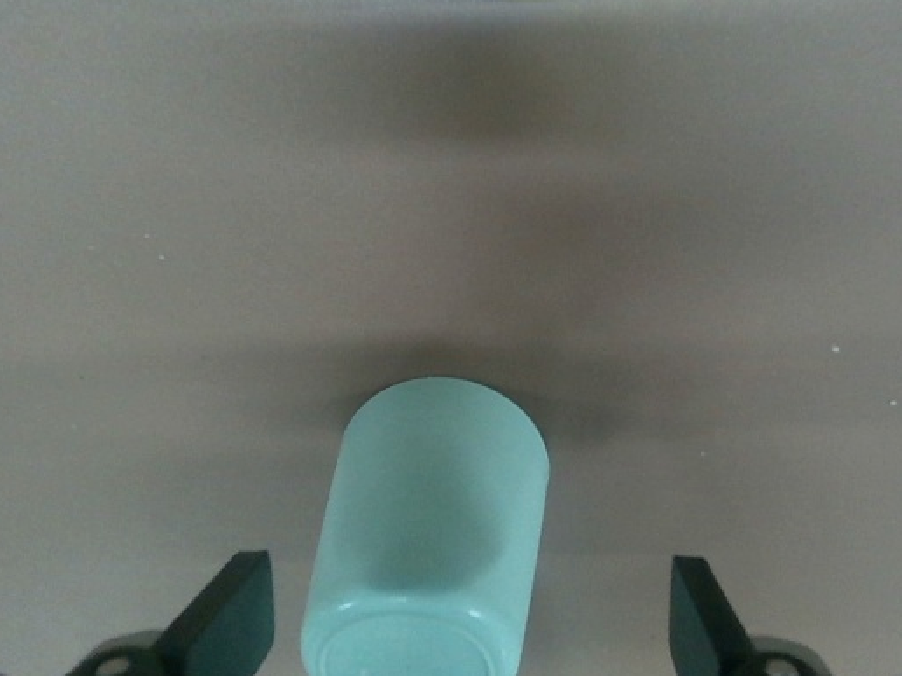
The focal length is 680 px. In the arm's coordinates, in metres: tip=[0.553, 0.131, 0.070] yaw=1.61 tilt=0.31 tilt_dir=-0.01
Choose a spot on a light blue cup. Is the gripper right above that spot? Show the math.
Light blue cup: at (427, 549)
Going straight down, the gripper lands at: (485, 488)
Error right in the image ≈ -0.013 m
Error up in the image ≈ 0.000 m
Image right, in the arm's axes = (cos(yaw), sin(yaw)) = (cos(1.61), sin(1.61)) = (-0.039, 0.999)
Image up, in the arm's axes = (-sin(yaw), cos(yaw)) = (-0.999, -0.039)
Move = error right × image right + error up × image up = -0.013 × (-0.039, 0.999) + 0.000 × (-0.999, -0.039) = (0.001, -0.013) m
New position = tip + move = (0.553, 0.131) + (0.001, -0.013) = (0.554, 0.118) m
Length of the move = √(0.001² + (-0.013)²) = 0.013 m
Lined up (within 0.02 m)? 0.013 < 0.02, so yes
